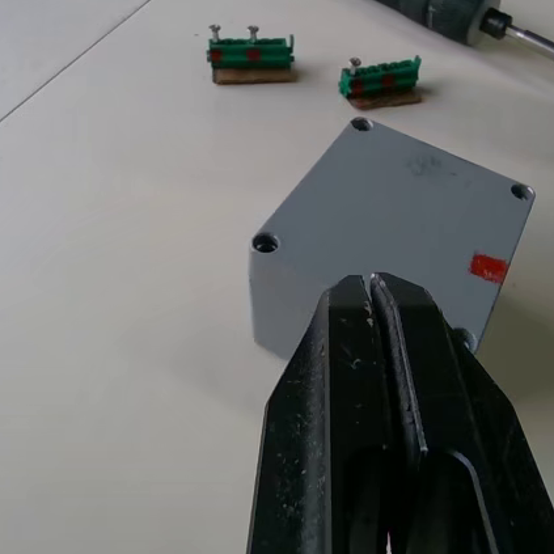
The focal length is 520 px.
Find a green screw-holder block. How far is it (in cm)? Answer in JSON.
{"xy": [390, 76], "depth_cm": 28.1}
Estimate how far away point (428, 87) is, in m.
0.298
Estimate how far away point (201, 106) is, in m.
0.274
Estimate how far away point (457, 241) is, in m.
0.158
